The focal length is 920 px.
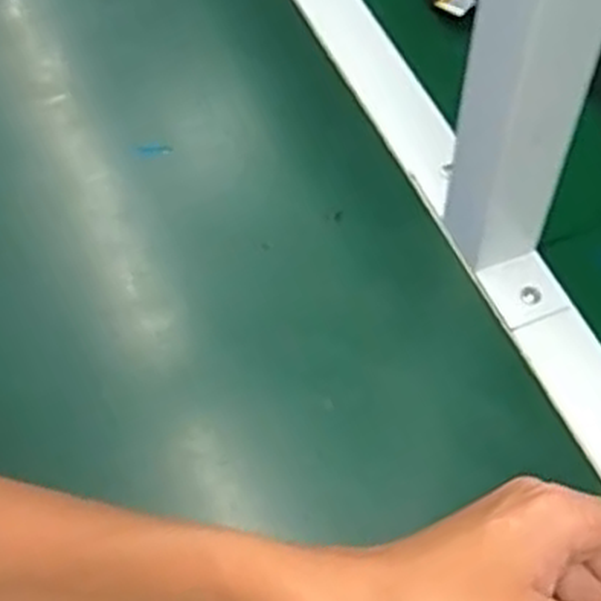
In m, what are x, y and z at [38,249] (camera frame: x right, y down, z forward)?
(-0.143, -0.028, 0.521)

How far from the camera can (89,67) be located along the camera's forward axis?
59.0 cm

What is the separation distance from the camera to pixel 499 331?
1.563 ft

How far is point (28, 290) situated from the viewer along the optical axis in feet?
1.68

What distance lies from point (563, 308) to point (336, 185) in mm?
147

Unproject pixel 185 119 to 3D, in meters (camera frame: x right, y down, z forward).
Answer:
(-0.069, -0.109, 0.568)

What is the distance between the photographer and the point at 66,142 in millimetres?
545

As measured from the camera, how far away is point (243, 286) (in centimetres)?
49.9

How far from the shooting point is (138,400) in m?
0.48

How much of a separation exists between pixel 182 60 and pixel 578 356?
316 mm

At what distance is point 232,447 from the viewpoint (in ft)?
1.53

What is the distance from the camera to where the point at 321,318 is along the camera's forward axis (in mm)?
485

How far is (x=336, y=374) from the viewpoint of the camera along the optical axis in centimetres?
47.5

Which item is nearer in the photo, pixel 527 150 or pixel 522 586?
pixel 522 586

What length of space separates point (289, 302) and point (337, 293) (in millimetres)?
26

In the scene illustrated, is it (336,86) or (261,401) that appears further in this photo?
(336,86)

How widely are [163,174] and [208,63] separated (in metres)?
0.10

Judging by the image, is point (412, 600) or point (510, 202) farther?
point (510, 202)

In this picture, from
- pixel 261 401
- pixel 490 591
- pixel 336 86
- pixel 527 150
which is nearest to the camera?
pixel 490 591

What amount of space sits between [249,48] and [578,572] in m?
0.39

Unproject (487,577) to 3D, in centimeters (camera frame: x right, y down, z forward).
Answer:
(6.8, 10.1, 32.8)

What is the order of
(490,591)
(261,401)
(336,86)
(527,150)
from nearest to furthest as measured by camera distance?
(490,591) < (527,150) < (261,401) < (336,86)

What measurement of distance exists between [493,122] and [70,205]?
0.807ft
